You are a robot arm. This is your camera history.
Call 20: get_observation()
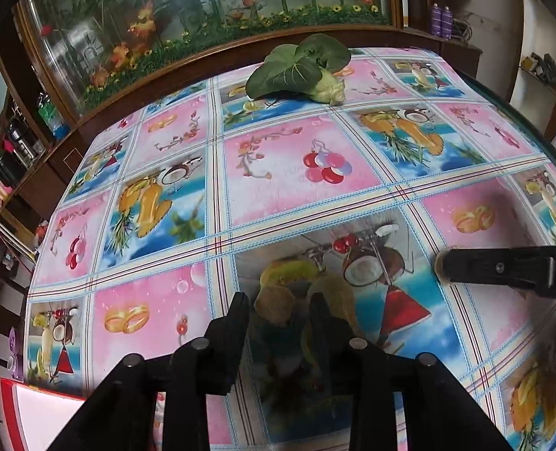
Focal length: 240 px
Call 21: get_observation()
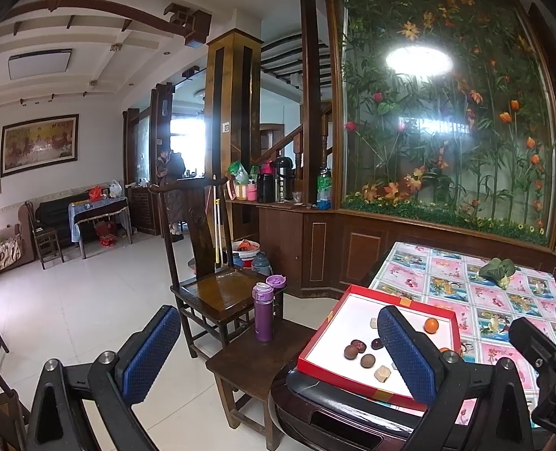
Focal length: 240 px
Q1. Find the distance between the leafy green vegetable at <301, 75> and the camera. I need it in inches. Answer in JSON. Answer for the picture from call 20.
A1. {"value_in": 9.5}

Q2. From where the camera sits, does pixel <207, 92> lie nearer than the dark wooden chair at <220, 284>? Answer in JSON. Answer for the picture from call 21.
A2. {"value": false}

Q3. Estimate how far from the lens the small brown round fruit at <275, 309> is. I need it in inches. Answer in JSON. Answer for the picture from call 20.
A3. {"value_in": 5.3}

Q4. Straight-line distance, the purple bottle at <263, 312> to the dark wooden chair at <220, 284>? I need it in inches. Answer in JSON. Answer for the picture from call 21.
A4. {"value_in": 18.3}

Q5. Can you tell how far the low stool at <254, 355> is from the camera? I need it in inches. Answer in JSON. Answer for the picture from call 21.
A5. {"value_in": 26.4}

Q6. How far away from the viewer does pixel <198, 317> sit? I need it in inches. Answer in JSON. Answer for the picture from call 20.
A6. {"value_in": 5.5}

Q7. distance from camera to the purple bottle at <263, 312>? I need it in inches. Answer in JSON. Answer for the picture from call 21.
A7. {"value_in": 27.9}

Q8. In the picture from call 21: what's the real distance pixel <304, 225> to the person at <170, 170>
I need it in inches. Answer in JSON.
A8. {"value_in": 90.8}

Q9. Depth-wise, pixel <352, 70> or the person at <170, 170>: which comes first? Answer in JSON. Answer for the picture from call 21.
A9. {"value": "pixel <352, 70>"}

